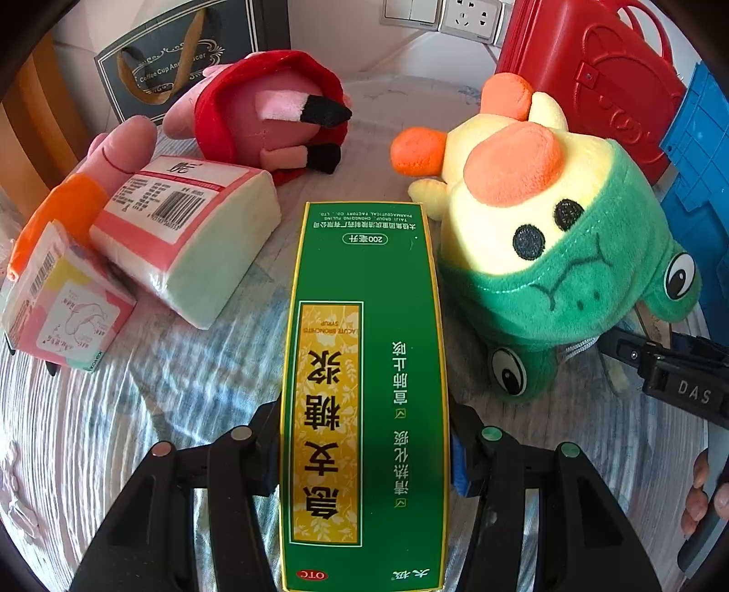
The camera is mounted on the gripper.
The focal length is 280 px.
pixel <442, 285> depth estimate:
151 mm
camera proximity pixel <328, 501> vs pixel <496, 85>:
pixel <328, 501>
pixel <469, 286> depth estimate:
105 mm
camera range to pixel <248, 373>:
129 mm
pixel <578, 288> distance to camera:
70 mm
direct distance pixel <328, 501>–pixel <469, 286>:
91 mm
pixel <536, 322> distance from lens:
84 mm
